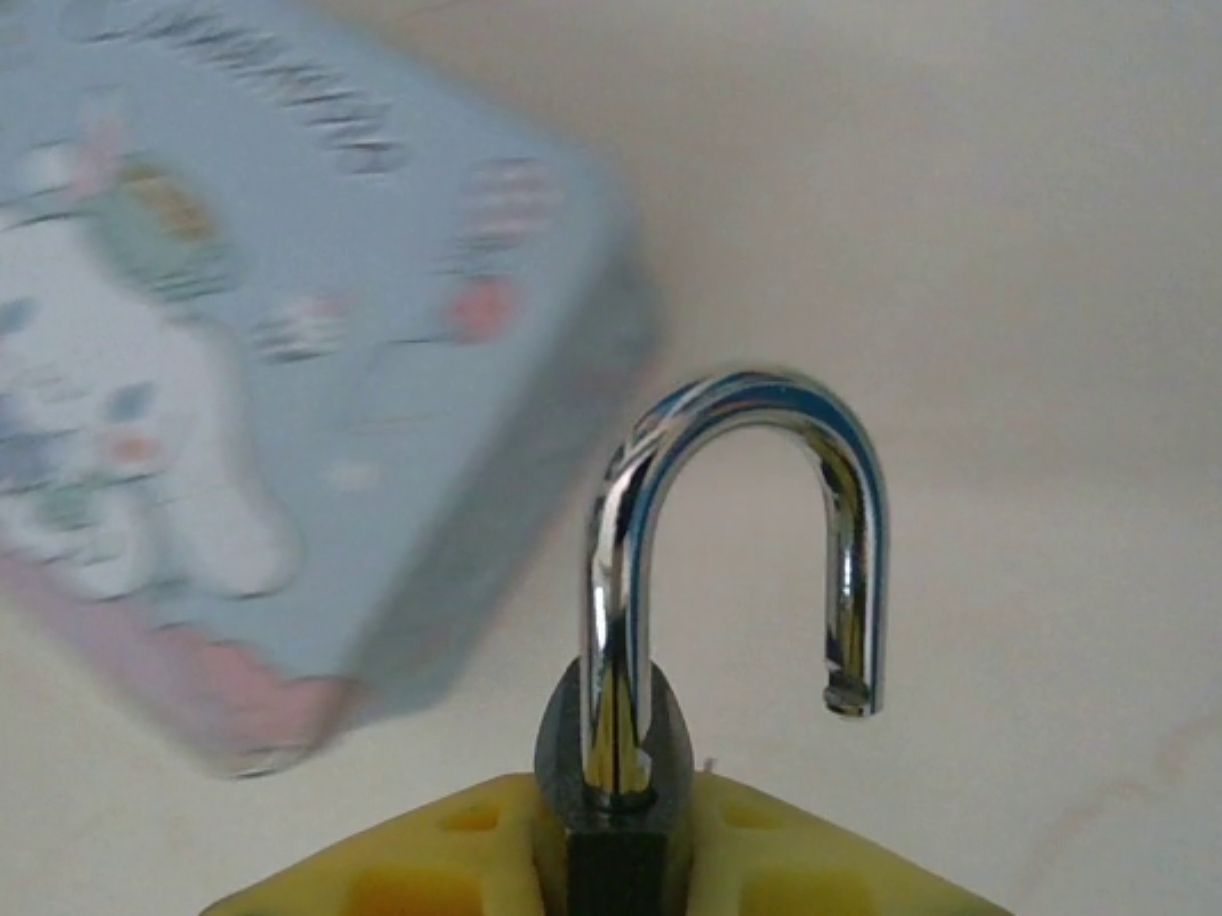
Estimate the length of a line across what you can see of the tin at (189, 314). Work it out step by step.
Real size ≈ 12.8 cm
Edges: (28, 614), (344, 27)
Size in the image = √((344 - 28)² + (614 - 27)²) = 667 px
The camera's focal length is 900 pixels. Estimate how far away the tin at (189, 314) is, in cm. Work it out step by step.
Distance from the camera = focal length × real size / size in the image = 900 × 12.8 / 667 = 17.3 cm
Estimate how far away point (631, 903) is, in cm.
6.8
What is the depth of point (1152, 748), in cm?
19.4
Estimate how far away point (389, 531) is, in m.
0.16
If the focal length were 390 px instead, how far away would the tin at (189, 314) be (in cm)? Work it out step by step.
Distance from the camera = focal length × real size / size in the image = 390 × 12.8 / 667 = 7.5 cm
